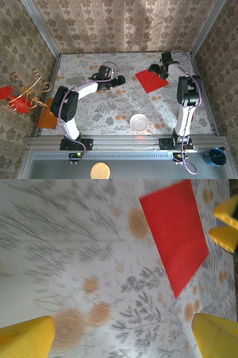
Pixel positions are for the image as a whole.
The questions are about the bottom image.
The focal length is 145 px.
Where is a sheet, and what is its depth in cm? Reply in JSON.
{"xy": [176, 235], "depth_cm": 28.7}
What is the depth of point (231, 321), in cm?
7.7
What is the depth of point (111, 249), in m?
0.190
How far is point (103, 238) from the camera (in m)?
0.182
